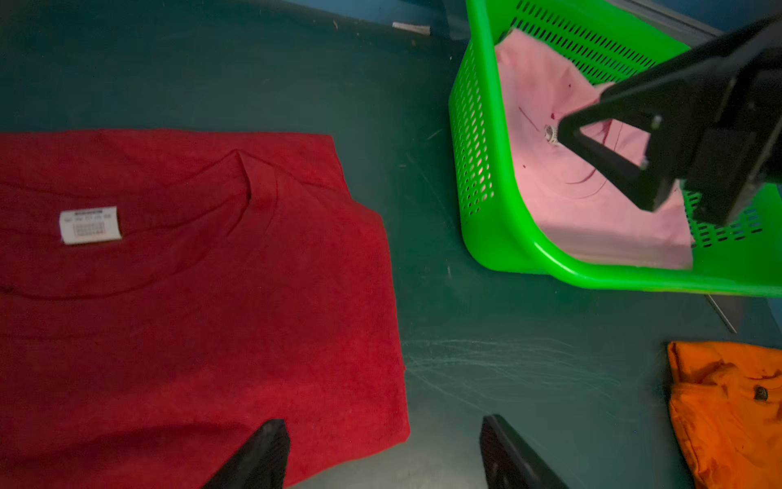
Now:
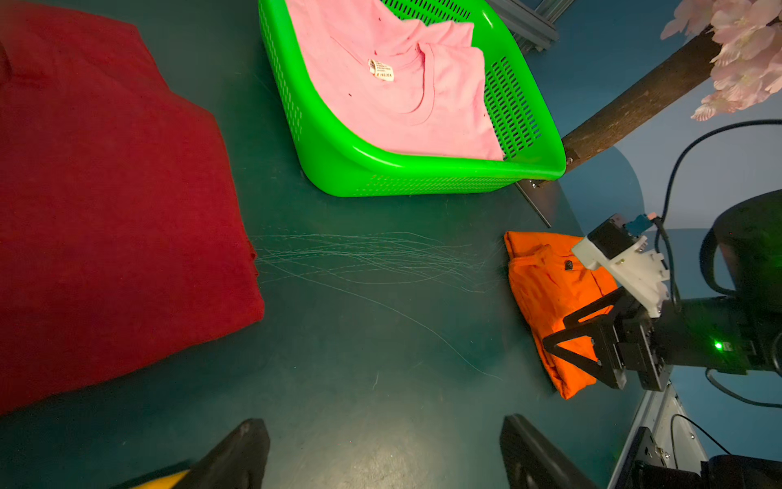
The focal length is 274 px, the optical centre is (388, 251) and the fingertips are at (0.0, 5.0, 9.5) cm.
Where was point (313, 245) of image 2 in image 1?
[452, 352]
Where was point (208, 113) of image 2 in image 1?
[379, 217]
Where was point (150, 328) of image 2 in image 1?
[320, 447]
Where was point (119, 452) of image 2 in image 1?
out of view
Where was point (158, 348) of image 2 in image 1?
[324, 464]
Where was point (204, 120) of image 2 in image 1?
[376, 227]
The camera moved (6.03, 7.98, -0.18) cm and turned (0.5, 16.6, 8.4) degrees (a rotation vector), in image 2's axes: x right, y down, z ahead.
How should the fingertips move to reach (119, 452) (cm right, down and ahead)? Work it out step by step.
Same point in image 1: out of view, so can't triangulate
Depth ≈ 14.1 cm
Right of the camera ≈ -13.9 cm
Down from the camera ≈ 9.8 cm
From the fingertips = (right, down, depth) − fingertips = (-13.9, 9.8, 14.1) − (0.0, 5.0, 9.5) = (-13.9, 4.8, 4.6) cm
Between the fingers? no
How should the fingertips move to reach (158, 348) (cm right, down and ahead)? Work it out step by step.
Same point in image 1: (324, 464)
Lens distortion: small
With the camera's turn undone = (324, 464) rotated by (-0.5, -16.6, -8.4) degrees = (269, 504)
Parallax in y = 504 − 348 = 156 px
Pixels from centre = 504 − 251 = 253 px
Depth = (focal length × move down − pixels from centre × move ahead) ÷ parallax = (274 × 7.98 − 253 × (-0.18)) ÷ 156 = (2186.52 − (-45.54)) ÷ 156 = 2232.06 ÷ 156 = 14.3 cm
Right of the camera ≈ -12.0 cm
Down from the camera ≈ 4.8 cm
From the fingertips = (right, down, depth) − fingertips = (-12.0, 4.8, 14.3) − (0.0, 5.0, 9.5) = (-12.0, -0.2, 4.8) cm
Between the fingers? no
